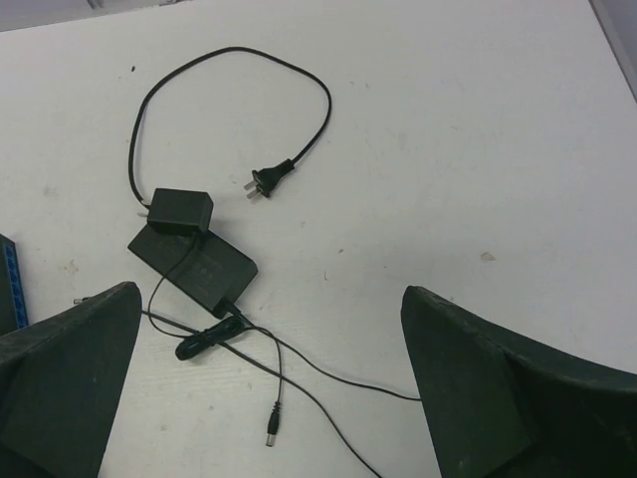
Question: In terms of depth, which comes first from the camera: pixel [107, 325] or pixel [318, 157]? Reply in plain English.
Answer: Pixel [107, 325] is nearer the lens.

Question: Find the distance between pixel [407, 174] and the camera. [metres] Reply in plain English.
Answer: 0.439 metres.

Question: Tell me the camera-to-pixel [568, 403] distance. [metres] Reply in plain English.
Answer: Somewhere near 0.068 metres.

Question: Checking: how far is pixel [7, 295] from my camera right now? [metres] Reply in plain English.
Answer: 0.379 metres from the camera.

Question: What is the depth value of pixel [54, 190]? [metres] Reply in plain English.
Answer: Pixel [54, 190] sits about 0.447 metres away.

